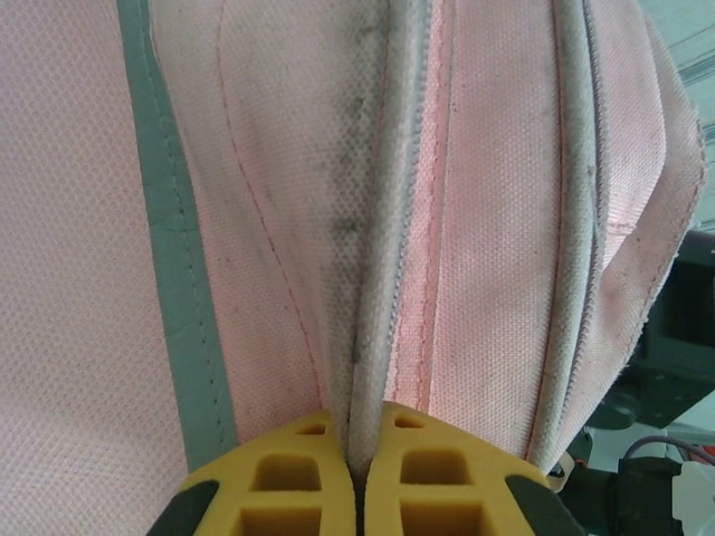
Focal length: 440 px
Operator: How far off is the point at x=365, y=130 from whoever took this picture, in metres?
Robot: Around 0.070 metres.
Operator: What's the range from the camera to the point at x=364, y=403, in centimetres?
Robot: Around 7.3 centimetres.
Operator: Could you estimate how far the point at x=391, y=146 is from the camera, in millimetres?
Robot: Around 68 millimetres.
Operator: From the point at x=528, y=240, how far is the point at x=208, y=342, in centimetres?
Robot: Around 7.4 centimetres.
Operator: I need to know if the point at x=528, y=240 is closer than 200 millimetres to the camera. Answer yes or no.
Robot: Yes.
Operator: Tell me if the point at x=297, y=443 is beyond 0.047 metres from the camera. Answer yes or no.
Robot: Yes.
